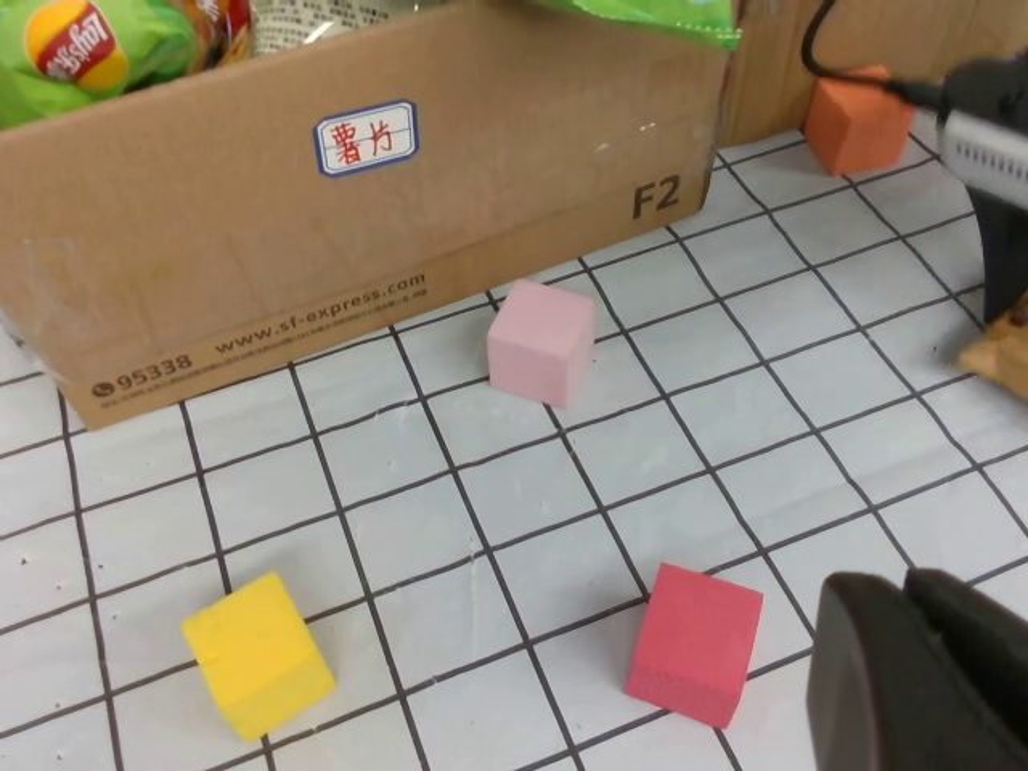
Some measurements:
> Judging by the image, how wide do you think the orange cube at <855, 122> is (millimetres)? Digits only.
51
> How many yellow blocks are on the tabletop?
There is one yellow block.
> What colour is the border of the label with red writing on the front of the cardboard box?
The label's border is blue.
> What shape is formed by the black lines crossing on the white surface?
Squares in a grid
